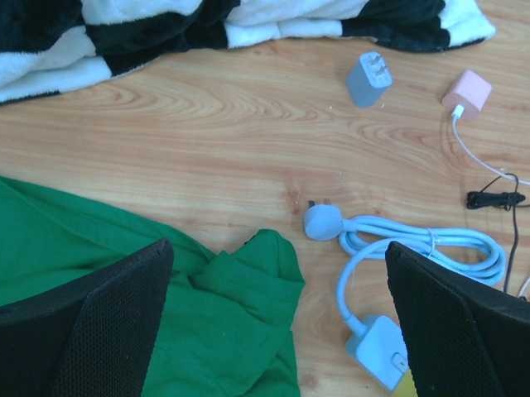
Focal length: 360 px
Along the approach vector, what's the offset from the TCP to the green cloth at (25, 236)? Report lengths in metres. Answer in JSON.
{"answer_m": 0.081}
Along the approach vector, what's the offset from the TCP to the pink socket block at (469, 93)? Report lengths in metres. Answer in JSON.
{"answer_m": 0.281}
In the left-right direction, how far is the pink socket block at (469, 93) from the fingers? Report lengths in metres. Answer in JSON. Positive means right.
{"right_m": 0.214}
Left/right offset of the green cloth at (25, 236) with respect to the end effector? Report lengths in metres. Answer in JSON. Use signs: + is right.
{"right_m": -0.211}
